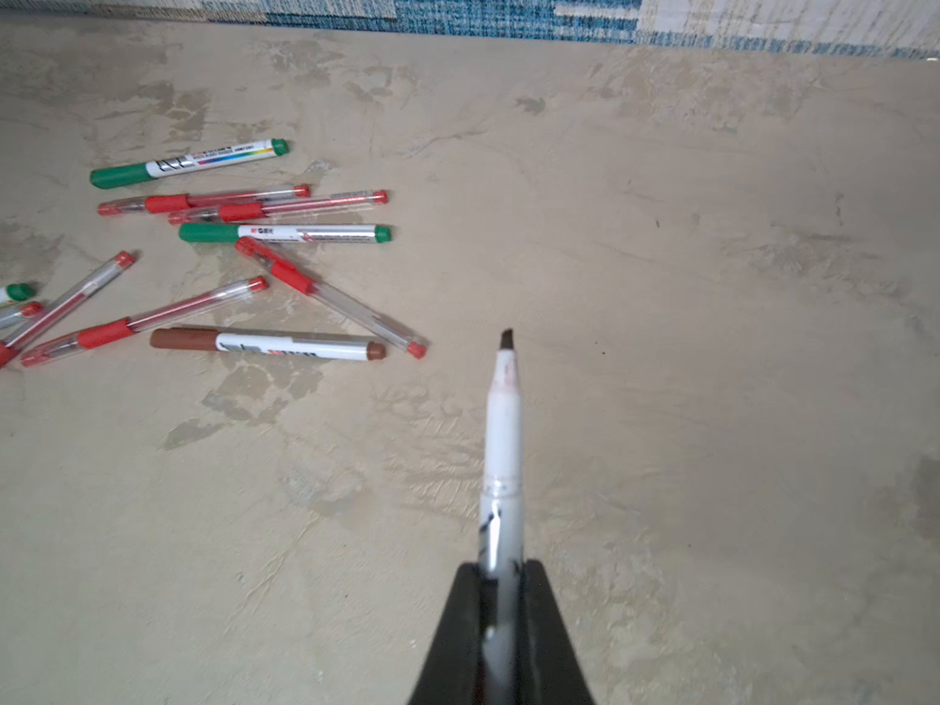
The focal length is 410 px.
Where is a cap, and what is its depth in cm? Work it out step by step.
Position in the image: (196, 231)
Opposite edges: (179, 232), (237, 233)
Size in the image = √((237 − 179)² + (233 − 232)²) = 58 px
Real size ≈ 4.0 cm
Depth = focal length × real size / size in the image = 410 × 4.0 / 58 = 28.3 cm
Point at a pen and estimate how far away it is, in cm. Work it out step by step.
Position in the image: (107, 177)
Opposite edges: (90, 181), (288, 145)
Size in the image = √((288 − 90)² + (181 − 145)²) = 201 px
Real size ≈ 14.4 cm
Depth = focal length × real size / size in the image = 410 × 14.4 / 201 = 29.4 cm
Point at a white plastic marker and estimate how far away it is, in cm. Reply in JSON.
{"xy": [503, 528], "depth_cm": 8.6}
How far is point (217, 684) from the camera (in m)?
0.19
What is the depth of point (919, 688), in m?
0.17
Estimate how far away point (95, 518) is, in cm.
22.1
